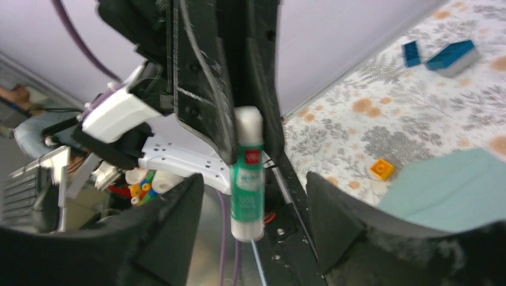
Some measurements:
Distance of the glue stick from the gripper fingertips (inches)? 0.4 in
